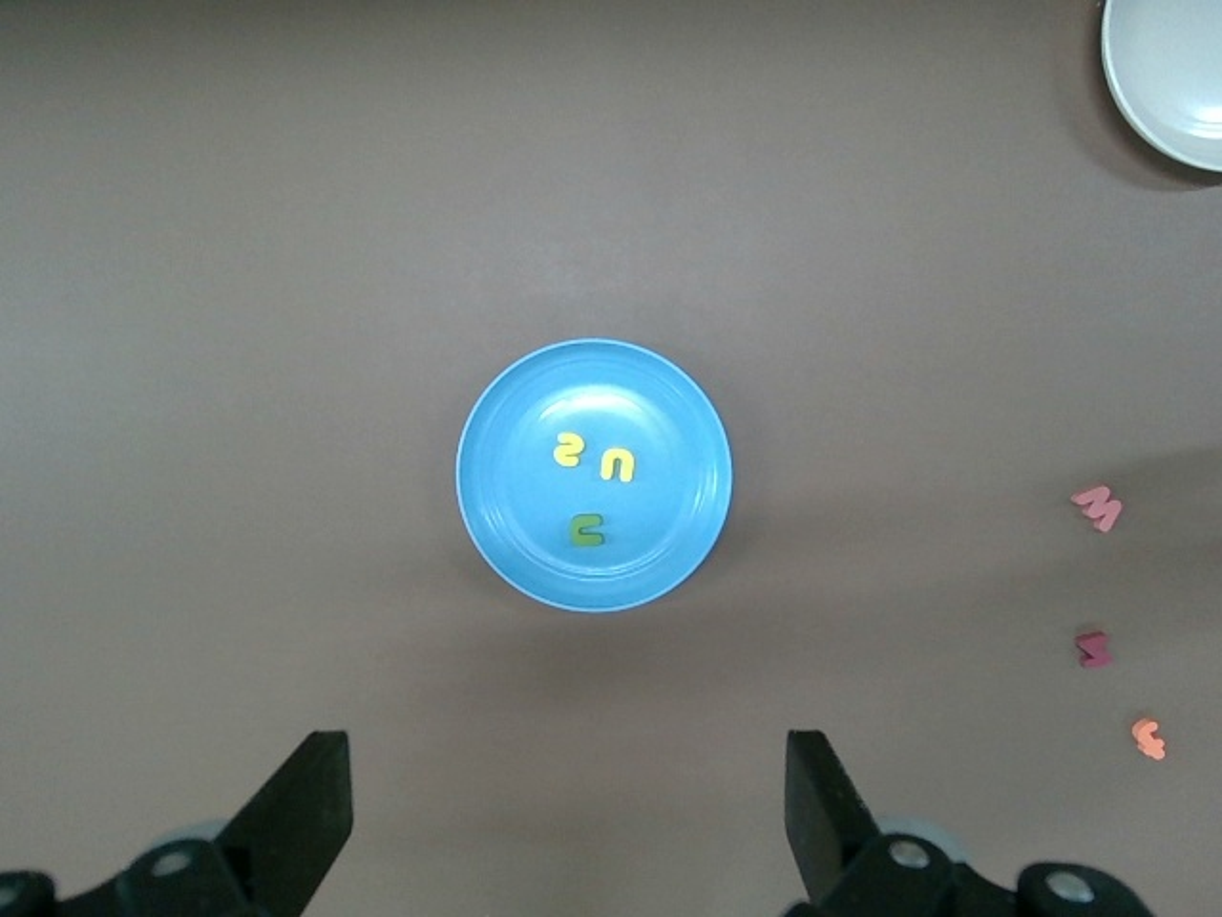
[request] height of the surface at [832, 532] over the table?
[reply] ~0.0 in
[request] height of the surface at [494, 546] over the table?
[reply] ~0.8 in
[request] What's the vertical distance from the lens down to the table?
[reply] ~21.7 in
